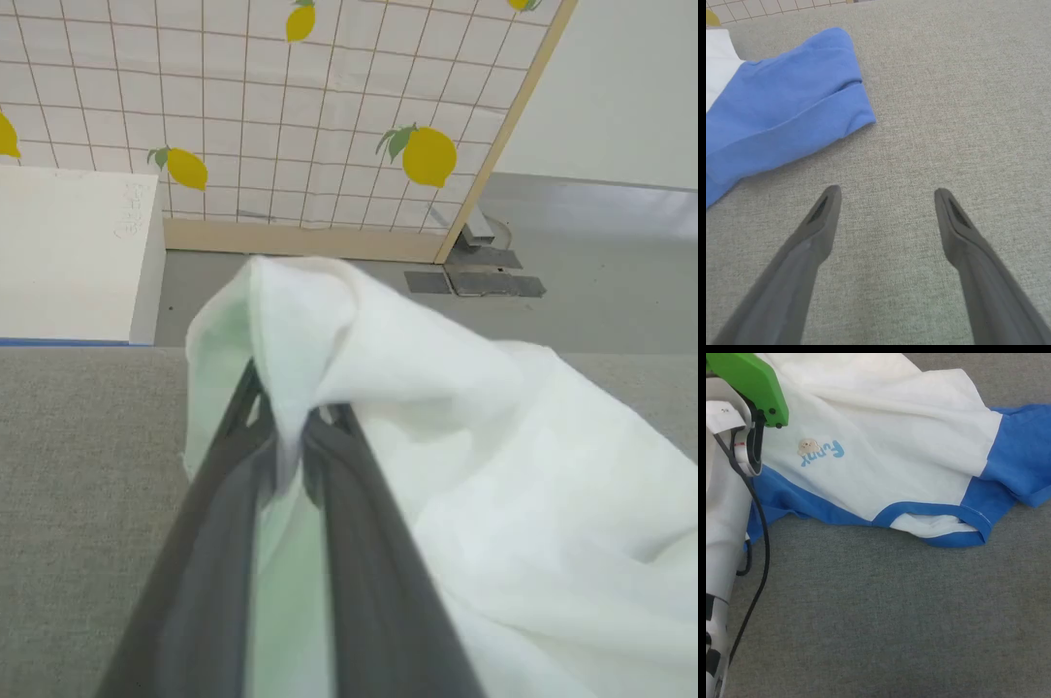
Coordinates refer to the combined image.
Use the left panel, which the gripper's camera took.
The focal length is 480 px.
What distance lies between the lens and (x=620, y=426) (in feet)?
0.777

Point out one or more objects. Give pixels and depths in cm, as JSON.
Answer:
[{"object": "white box", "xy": [50, 252], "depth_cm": 50.5}, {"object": "lemon-patterned wall", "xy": [232, 97], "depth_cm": 55.9}]

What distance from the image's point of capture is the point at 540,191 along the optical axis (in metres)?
1.101

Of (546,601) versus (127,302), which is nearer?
(546,601)

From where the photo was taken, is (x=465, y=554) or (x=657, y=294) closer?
(x=465, y=554)

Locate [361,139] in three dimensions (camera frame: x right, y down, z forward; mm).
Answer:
(15, -283, 641)

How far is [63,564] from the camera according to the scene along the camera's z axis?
151mm

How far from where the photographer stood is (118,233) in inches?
21.41

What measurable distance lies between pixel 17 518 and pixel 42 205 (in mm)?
531

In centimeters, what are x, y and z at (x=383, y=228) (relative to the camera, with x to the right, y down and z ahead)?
(5.3, -19.5, 77.9)

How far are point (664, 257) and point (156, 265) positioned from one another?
99.0 centimetres

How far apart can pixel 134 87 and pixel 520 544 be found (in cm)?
60.2

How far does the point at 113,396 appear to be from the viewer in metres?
0.199

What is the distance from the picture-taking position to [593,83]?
83.1 centimetres

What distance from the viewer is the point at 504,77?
0.610 m

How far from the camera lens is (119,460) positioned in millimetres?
179

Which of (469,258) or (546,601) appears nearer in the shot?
(546,601)

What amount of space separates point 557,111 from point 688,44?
207 mm
